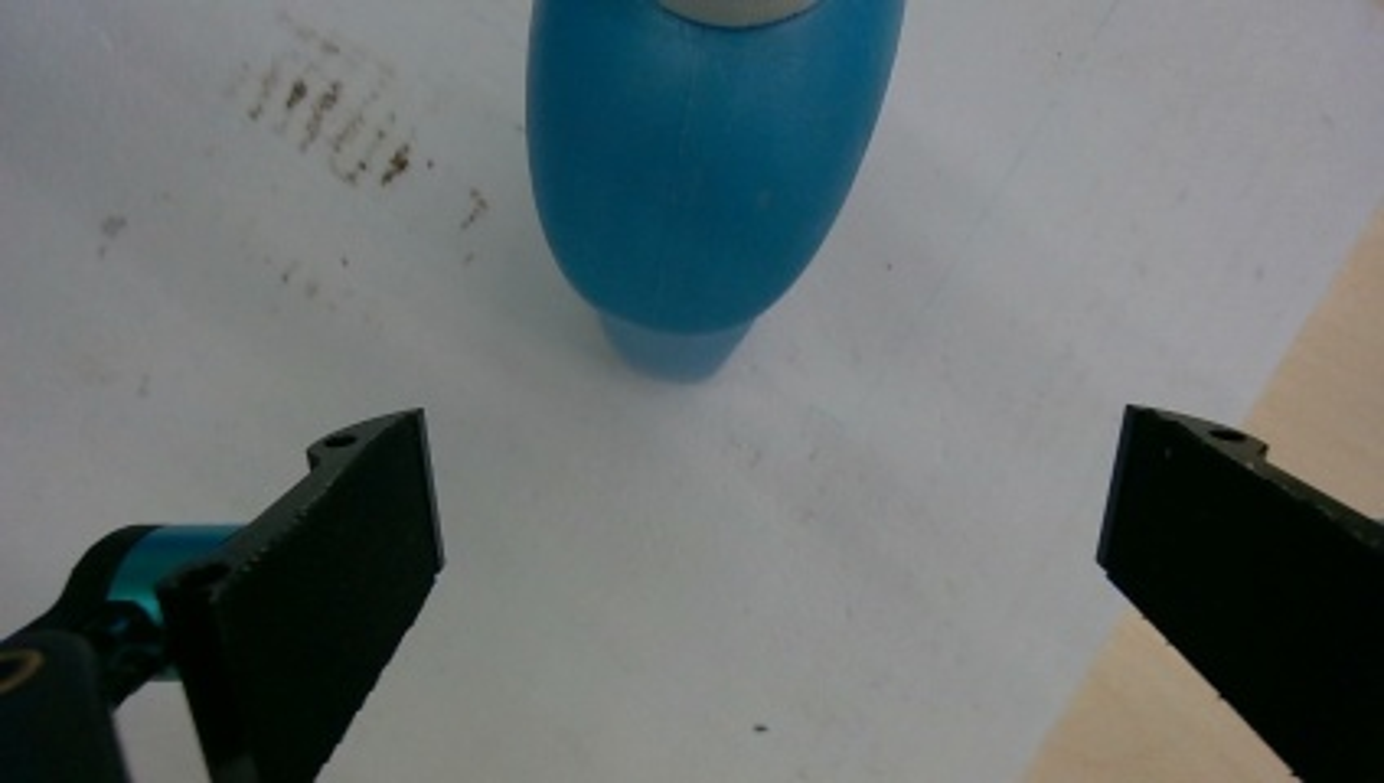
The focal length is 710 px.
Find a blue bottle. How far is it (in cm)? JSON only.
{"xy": [703, 99], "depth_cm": 8.5}
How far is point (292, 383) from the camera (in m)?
0.25
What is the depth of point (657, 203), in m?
0.09
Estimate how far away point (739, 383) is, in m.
0.26
